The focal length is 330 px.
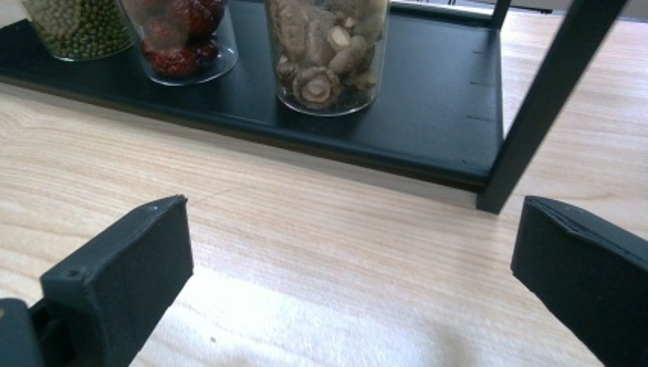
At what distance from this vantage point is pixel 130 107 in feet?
0.655

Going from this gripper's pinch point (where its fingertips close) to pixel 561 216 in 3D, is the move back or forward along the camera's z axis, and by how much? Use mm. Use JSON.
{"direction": "back", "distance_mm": 37}

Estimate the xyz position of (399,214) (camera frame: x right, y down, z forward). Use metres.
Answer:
(0.035, 0.014, 0.151)

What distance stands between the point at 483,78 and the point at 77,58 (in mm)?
283

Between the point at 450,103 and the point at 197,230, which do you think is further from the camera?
the point at 450,103

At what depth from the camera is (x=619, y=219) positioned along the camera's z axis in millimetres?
148

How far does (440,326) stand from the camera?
0.117 m

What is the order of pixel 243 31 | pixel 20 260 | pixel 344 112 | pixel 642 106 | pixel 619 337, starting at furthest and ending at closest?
pixel 243 31
pixel 642 106
pixel 344 112
pixel 20 260
pixel 619 337

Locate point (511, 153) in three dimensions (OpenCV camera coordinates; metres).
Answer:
(0.073, -0.011, 0.129)

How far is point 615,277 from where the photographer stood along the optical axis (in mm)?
63

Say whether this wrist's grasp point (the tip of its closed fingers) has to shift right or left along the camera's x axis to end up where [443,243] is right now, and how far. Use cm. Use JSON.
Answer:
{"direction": "right", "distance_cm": 4.2}

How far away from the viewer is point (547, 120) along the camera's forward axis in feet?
0.375

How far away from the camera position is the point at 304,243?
0.140 metres

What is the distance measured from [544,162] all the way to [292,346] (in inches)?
6.11

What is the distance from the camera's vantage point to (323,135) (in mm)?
175

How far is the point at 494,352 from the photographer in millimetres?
111

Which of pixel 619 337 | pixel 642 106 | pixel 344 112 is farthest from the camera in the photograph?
pixel 642 106

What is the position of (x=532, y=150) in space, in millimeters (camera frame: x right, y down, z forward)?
(78, -12, 124)

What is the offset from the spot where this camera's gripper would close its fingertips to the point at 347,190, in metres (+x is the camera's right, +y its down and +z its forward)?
(0.003, -0.003, 0.048)

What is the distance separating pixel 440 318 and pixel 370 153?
0.078 m

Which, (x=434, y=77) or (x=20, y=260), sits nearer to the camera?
(x=20, y=260)

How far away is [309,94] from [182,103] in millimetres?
78

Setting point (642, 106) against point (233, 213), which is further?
point (642, 106)

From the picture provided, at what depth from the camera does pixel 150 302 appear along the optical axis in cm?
7.1

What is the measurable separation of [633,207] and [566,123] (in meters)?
0.065

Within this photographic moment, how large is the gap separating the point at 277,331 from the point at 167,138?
0.129 metres

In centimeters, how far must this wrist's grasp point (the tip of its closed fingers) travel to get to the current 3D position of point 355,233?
3.5
